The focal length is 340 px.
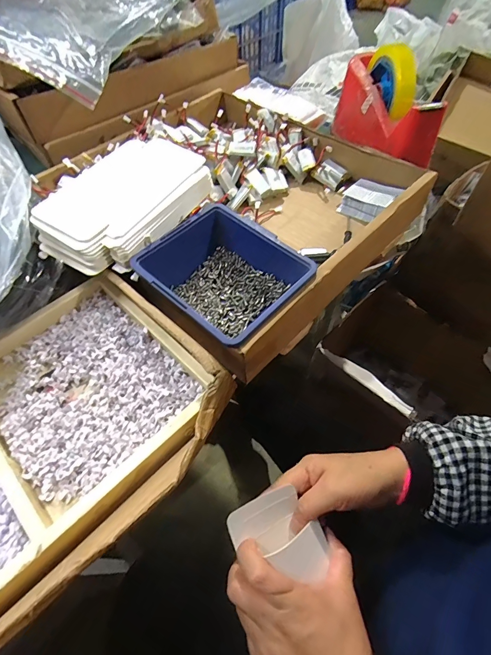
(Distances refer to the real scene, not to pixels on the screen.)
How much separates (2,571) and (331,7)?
74.37 inches

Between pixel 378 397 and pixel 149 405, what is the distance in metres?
0.560

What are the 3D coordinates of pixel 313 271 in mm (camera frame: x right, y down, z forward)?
(63, -52, 319)

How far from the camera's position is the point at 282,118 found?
0.493 metres

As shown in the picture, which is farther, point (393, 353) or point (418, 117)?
point (393, 353)

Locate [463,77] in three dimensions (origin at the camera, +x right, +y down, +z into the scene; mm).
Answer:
(628, -719, 983)

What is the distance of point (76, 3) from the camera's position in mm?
430

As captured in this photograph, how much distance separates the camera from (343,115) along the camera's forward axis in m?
0.524

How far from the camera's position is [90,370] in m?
0.318

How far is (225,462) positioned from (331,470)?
76.1cm

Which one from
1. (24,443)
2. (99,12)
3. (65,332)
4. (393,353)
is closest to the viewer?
(24,443)

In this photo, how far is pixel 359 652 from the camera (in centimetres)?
24.8

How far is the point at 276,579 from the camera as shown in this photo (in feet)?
0.851

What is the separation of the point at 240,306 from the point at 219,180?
0.629ft

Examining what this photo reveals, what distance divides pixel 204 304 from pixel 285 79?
1.679 meters

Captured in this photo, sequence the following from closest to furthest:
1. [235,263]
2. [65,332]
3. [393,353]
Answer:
[65,332] → [235,263] → [393,353]

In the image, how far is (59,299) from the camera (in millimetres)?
350

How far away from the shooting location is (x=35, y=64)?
15.25 inches

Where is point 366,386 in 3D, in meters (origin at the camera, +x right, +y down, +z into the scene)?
(0.255, 0.124, 0.724)

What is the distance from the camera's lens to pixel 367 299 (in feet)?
2.955

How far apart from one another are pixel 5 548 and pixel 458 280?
868mm

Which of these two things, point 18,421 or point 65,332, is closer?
point 18,421

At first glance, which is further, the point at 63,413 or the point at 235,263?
the point at 235,263
